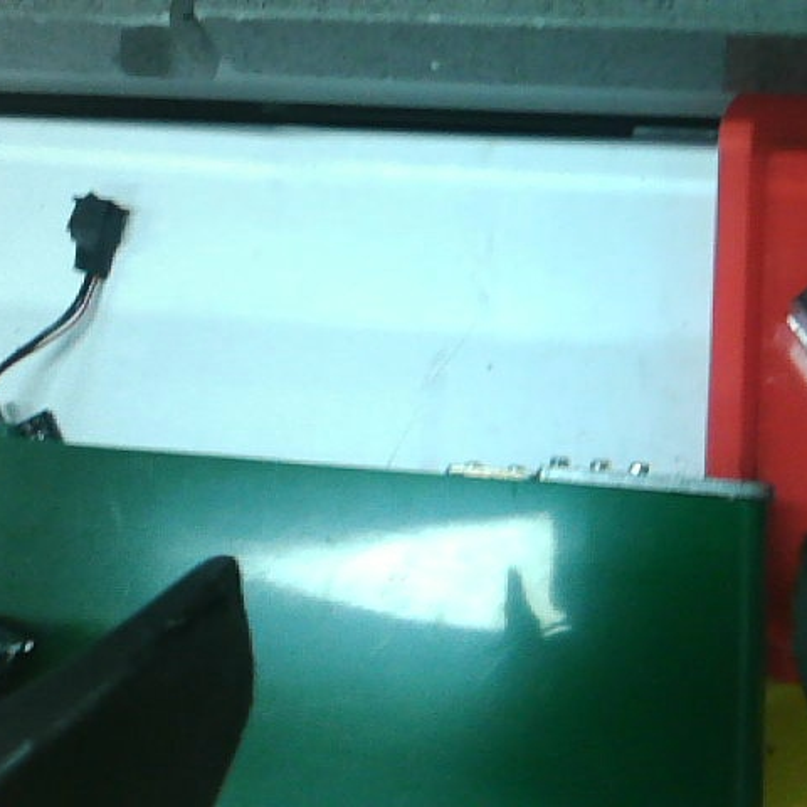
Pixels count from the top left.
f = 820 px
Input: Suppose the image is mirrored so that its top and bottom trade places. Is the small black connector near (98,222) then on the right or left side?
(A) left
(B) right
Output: (A) left
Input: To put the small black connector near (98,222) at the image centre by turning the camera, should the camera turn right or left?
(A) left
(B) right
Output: (A) left
